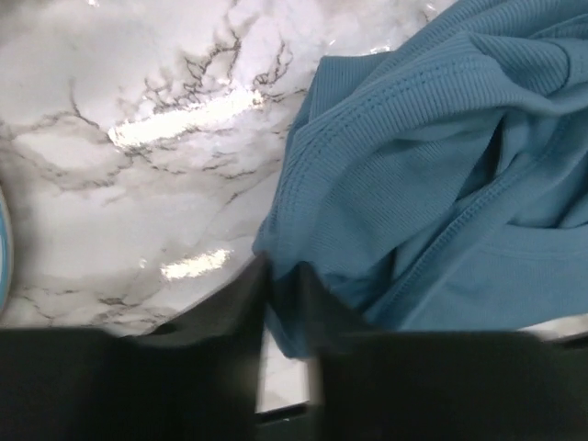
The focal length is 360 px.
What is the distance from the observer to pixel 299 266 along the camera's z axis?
0.135 meters

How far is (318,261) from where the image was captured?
0.546 ft

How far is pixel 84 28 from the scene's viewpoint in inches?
7.27

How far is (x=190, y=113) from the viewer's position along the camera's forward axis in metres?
0.196

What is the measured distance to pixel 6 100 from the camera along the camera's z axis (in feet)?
0.624

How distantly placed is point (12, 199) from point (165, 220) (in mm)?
86

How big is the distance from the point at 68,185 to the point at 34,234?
0.037m

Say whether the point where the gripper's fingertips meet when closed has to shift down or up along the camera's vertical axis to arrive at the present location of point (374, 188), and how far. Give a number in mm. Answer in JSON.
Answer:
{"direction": "up", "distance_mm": 35}

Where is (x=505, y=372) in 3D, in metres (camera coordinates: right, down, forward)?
(0.019, 0.013, 0.032)

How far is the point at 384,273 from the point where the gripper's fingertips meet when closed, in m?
0.072

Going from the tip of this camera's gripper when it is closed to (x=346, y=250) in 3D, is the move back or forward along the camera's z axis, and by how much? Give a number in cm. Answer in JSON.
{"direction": "forward", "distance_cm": 2.3}

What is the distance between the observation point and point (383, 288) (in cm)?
19.8

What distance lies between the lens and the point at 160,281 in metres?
0.216

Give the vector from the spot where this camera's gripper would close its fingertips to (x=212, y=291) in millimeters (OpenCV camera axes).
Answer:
(-45, 22, 70)

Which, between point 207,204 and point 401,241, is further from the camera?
point 207,204

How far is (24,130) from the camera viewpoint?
0.636 feet

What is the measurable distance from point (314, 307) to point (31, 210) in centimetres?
19.2

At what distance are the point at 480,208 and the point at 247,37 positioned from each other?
0.489 ft

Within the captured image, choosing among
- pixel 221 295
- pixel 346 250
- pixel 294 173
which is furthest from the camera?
pixel 346 250

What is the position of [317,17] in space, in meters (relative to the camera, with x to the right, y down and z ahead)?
(0.011, -0.110, 0.189)

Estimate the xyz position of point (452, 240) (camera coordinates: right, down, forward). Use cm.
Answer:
(7.9, 0.8, 18.2)

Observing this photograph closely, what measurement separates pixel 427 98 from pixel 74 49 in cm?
18.0

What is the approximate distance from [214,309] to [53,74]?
17.5 centimetres

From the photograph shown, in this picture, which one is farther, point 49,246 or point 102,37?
point 49,246

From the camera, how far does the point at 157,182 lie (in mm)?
204

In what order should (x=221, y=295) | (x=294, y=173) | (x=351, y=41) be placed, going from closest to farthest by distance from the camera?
(x=221, y=295) < (x=294, y=173) < (x=351, y=41)

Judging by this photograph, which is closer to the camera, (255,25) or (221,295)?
(221,295)
